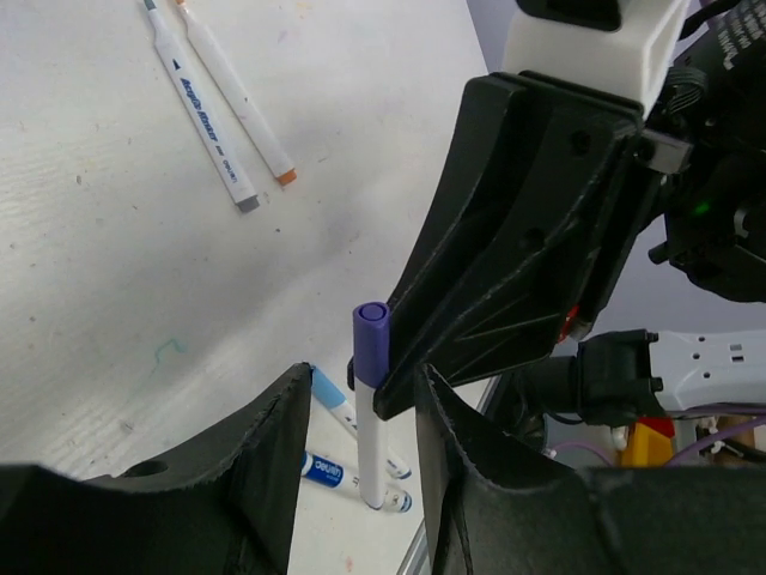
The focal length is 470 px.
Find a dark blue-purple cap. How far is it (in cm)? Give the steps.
Pixel: (371, 316)
Edges: (353, 345), (388, 345)
Size in pixels = 388 - 353 = 35 px
Physical size: about 1.1 cm
Distance from the camera = focal length * physical size / size in pixels = 470 * 1.1 / 35 = 14.8 cm
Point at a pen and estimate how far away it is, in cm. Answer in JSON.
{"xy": [326, 389], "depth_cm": 28.6}
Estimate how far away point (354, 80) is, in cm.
36.5
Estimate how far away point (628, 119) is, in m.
0.143
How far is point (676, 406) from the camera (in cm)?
39.1
